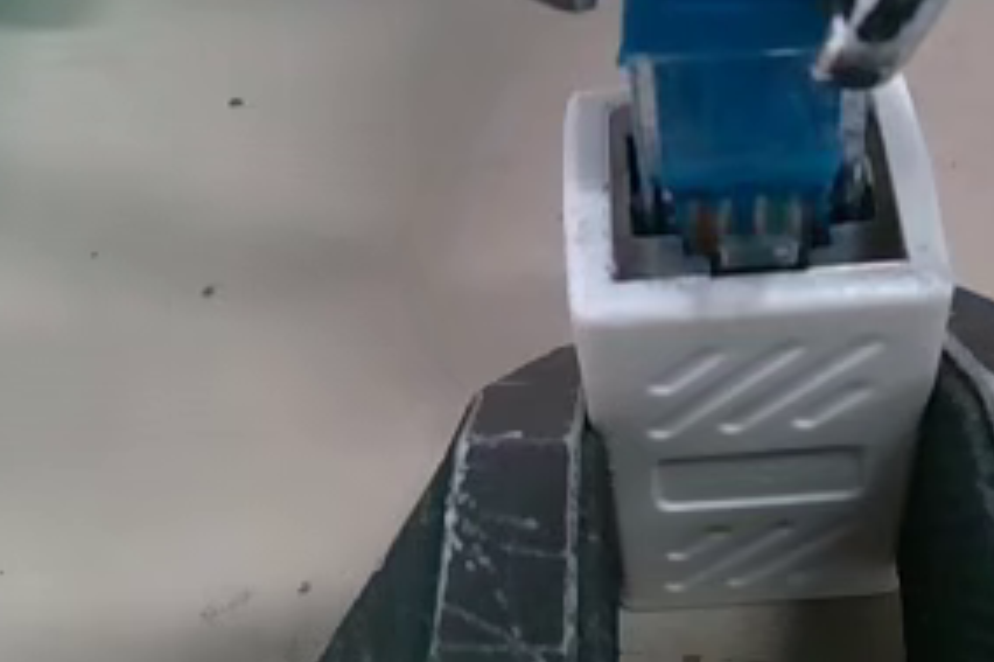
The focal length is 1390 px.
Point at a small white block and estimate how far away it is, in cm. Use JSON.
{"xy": [754, 397], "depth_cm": 8.1}
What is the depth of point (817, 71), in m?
0.066
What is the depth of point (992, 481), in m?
0.072
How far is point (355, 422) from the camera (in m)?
0.104
